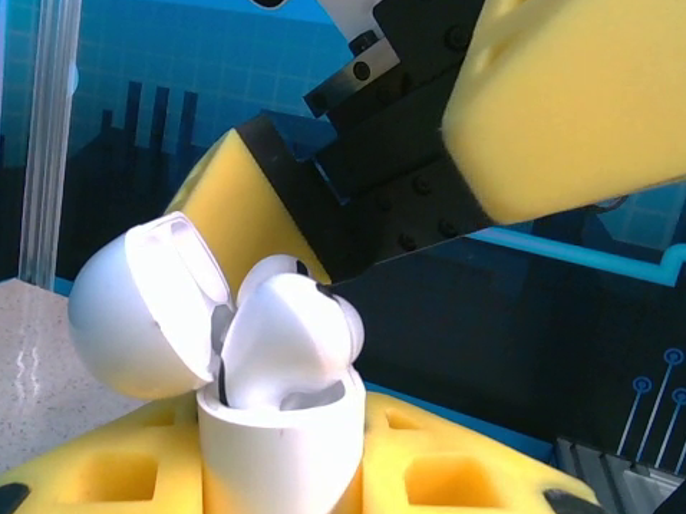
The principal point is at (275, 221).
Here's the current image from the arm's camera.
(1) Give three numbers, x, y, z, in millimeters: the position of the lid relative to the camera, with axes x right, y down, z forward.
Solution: (-17, 11, 69)
